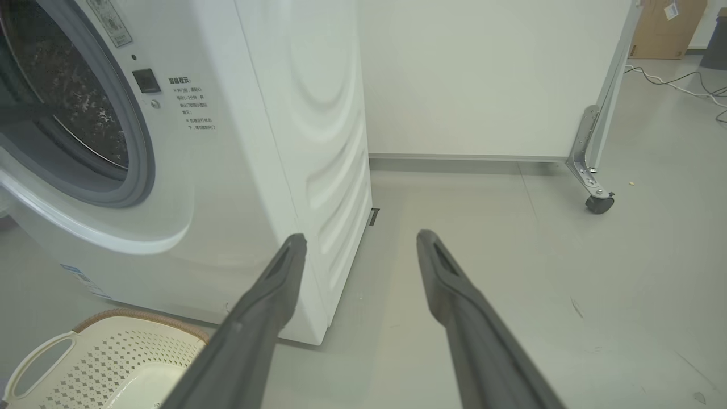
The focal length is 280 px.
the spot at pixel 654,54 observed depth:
1723 mm.
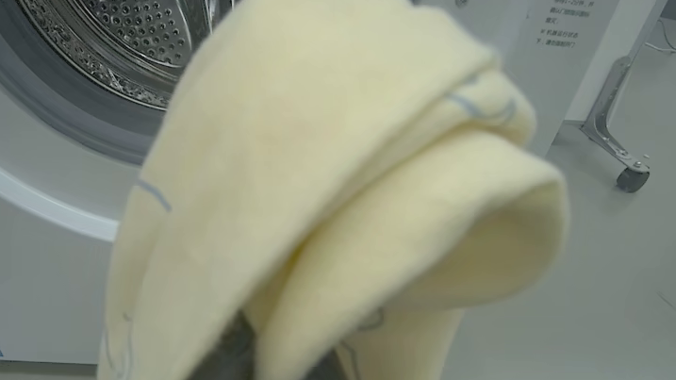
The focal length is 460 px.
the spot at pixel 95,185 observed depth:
380 mm.
